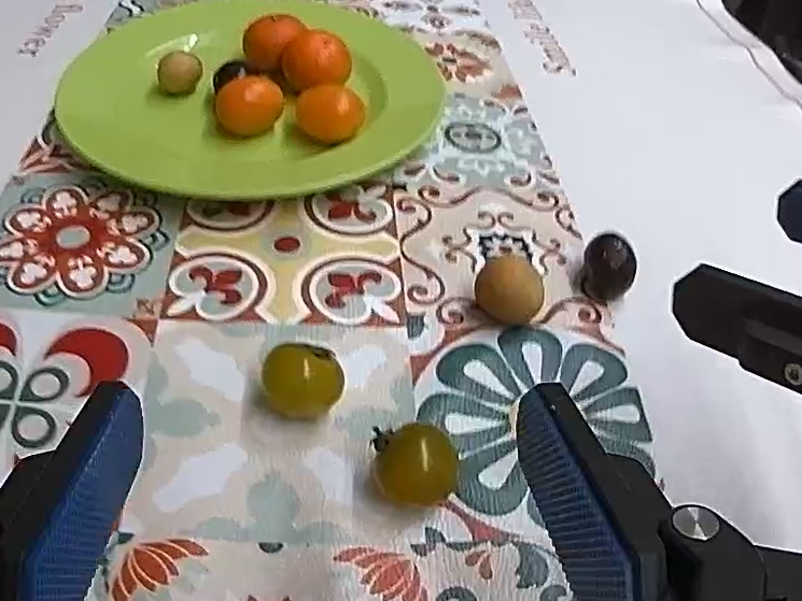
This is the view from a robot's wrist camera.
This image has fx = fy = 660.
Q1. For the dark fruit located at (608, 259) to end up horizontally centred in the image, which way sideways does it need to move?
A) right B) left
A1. B

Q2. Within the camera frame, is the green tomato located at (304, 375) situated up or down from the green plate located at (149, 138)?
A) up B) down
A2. B

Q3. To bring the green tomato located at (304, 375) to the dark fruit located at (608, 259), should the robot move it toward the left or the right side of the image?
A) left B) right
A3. B

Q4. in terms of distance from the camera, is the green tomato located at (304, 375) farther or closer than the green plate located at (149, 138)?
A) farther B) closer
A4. B

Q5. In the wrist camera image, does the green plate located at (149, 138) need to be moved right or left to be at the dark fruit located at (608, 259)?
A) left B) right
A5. B

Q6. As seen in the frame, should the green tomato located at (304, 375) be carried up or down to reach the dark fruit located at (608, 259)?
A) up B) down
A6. A

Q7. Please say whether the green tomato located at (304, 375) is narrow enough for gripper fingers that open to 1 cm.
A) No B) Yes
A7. A

